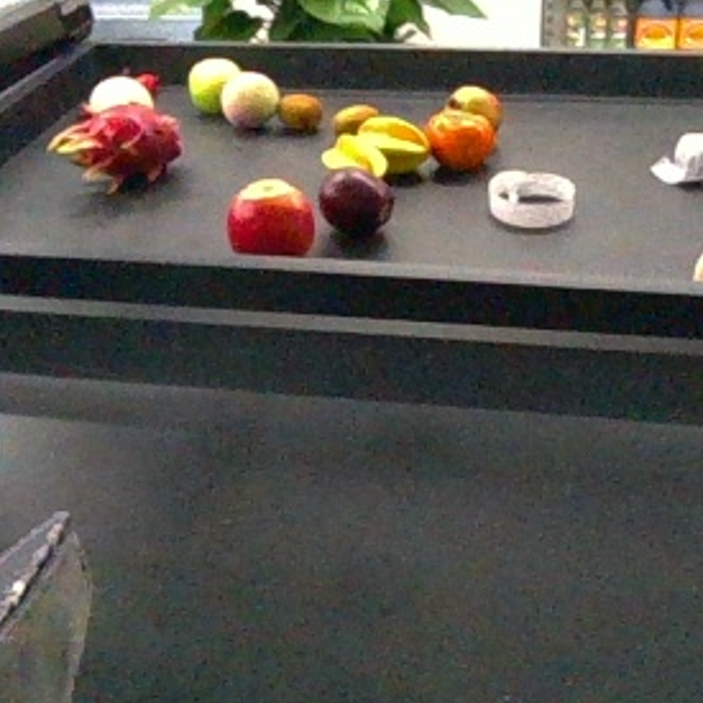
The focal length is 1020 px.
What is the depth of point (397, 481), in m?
0.783
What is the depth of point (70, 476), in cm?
79.6
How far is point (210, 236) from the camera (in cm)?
115.5
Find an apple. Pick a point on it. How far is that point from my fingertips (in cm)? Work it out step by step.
Where the fingertips would meet: at (477, 540), depth ≈ 10.0 cm
Apple: at (269, 216), depth ≈ 107.2 cm
Forward = object depth - fingertip depth = 107.2 - 10.0 = 97.2 cm
Right of the fingertips ≈ -14.3 cm
Down from the fingertips ≈ -12.3 cm
Straight-line distance = √(forward² + right² + down²) = √(97.2² + (-14.3)² + (-12.3)²) = 99.0 cm
